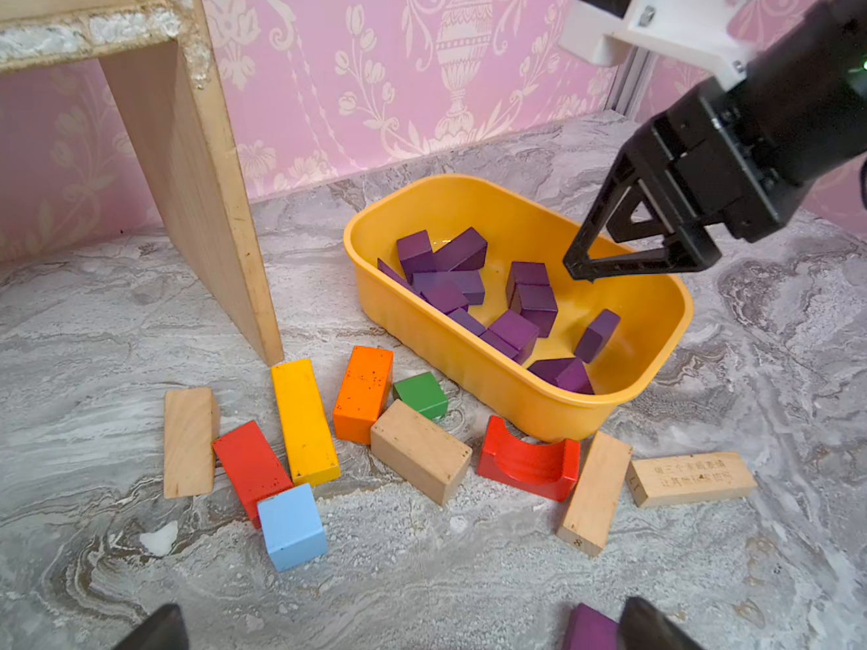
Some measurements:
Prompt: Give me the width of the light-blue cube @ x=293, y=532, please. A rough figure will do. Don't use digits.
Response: Thirty millimetres

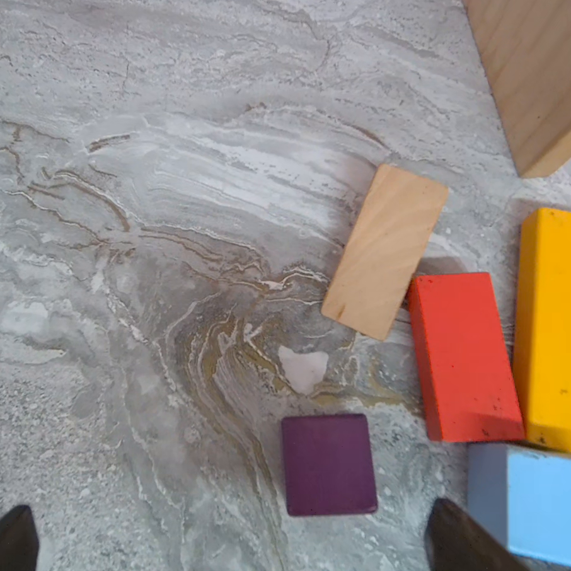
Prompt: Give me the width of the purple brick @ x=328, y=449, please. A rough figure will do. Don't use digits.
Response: Twenty-nine millimetres

